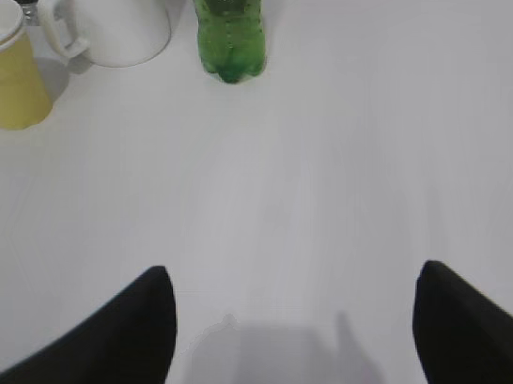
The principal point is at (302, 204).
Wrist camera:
[request] from the fingertips to the green bottle, what's the x, y, z offset in cm? axes are x right, y down, z forward.
[reply] -5.4, -16.0, 23.0
[request] To reach the handle, what x, y, z offset in cm should be added to the fingertip position? Axes are the camera's: x right, y down, z forward.
[reply] -17.9, -15.5, 21.0
